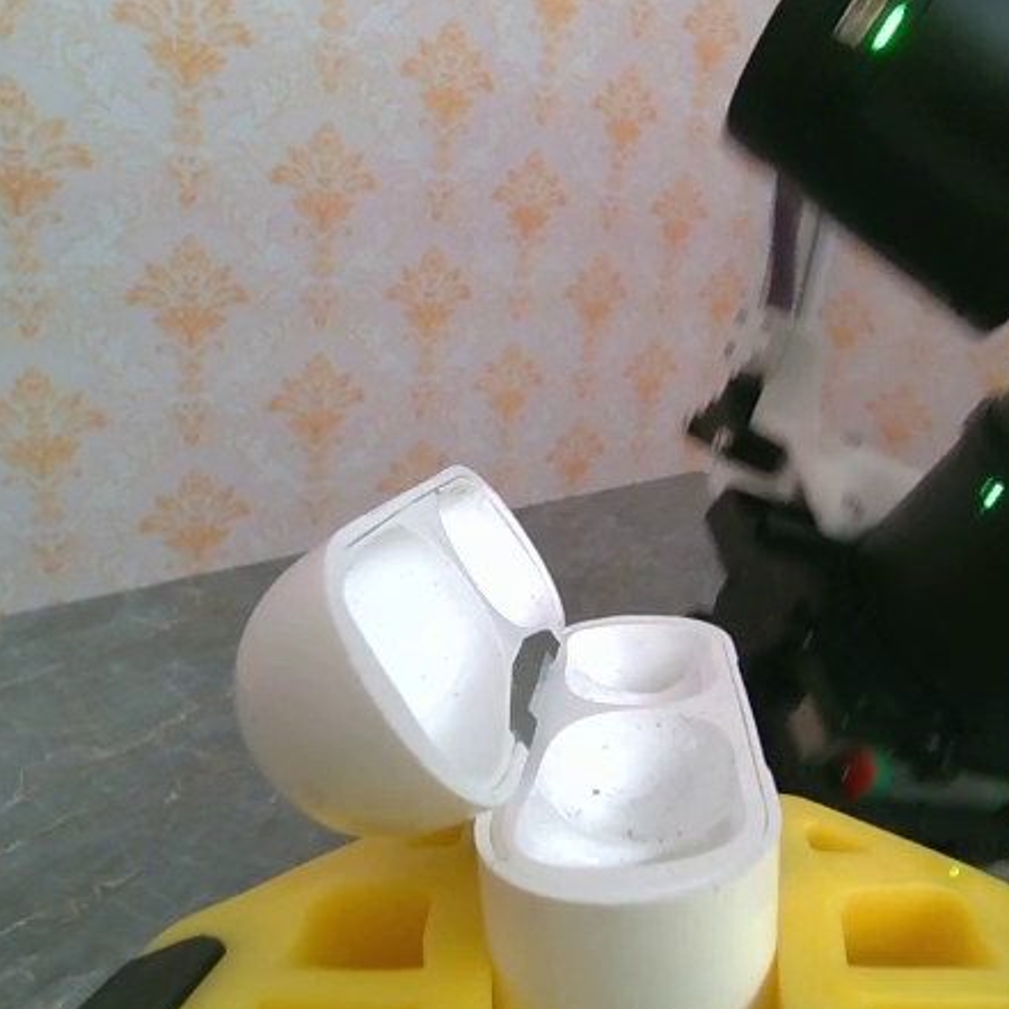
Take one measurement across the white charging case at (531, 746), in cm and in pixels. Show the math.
True span: about 4.1 cm
Edges: (340, 531), (755, 998)
Apparent span = sqrt((755 - 340)^2 + (998 - 531)^2) = 625 px
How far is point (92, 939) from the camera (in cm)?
29.5
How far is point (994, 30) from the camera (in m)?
0.123
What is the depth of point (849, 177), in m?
0.140
